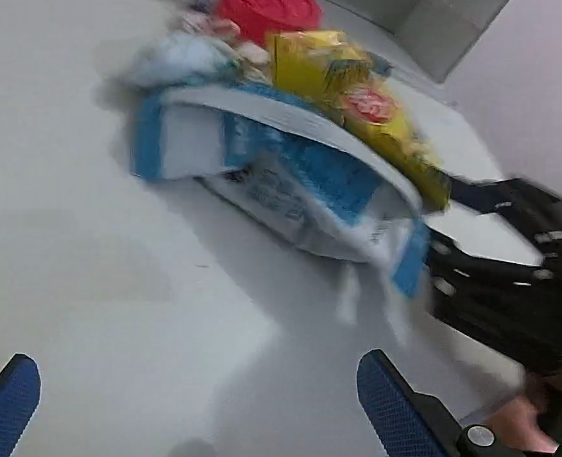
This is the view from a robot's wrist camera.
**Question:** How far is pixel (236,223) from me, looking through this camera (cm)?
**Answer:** Pixel (236,223) sits about 19.7 cm away.

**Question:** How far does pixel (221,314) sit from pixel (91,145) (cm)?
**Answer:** I'd say 10.5 cm.

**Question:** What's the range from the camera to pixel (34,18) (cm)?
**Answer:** Close to 20.9 cm.

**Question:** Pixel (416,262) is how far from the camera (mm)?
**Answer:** Estimated at 183 mm.

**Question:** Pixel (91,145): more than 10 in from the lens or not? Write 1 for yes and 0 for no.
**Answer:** 0

